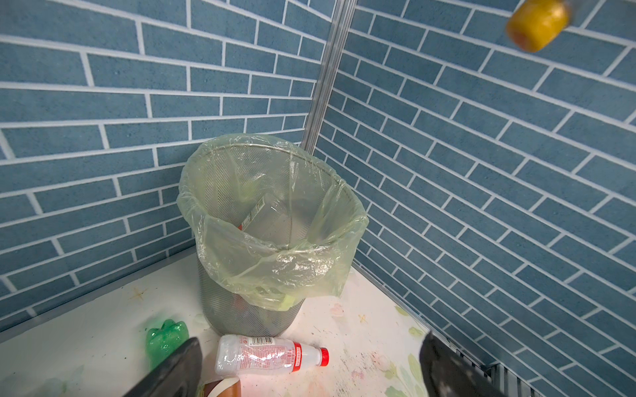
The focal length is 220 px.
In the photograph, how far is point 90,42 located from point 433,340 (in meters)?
0.435

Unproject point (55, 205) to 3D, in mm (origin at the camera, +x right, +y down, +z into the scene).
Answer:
(-374, -18, 328)

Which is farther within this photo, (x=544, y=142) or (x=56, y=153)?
(x=544, y=142)

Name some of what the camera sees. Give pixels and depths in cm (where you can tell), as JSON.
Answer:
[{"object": "bin", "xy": [282, 275], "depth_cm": 23.6}, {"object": "green bottle", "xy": [165, 338], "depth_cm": 36.3}, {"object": "red-capped clear bottle", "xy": [268, 354]}]

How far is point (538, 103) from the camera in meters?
0.391

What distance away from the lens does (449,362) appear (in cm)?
7.6

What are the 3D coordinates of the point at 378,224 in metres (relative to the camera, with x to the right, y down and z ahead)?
(0.204, 0.022, 0.665)

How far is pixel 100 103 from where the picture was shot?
0.306m

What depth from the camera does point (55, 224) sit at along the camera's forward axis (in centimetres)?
34.1

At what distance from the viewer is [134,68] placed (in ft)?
1.024

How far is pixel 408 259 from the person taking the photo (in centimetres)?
64.0

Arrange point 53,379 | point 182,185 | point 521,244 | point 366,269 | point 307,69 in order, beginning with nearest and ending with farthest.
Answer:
point 182,185, point 53,379, point 521,244, point 307,69, point 366,269

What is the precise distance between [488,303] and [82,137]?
2.777 ft

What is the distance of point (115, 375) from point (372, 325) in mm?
509

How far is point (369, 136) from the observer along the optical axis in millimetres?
598

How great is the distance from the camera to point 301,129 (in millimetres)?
683

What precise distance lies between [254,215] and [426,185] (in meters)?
0.418

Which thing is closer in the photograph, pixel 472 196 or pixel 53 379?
pixel 53 379
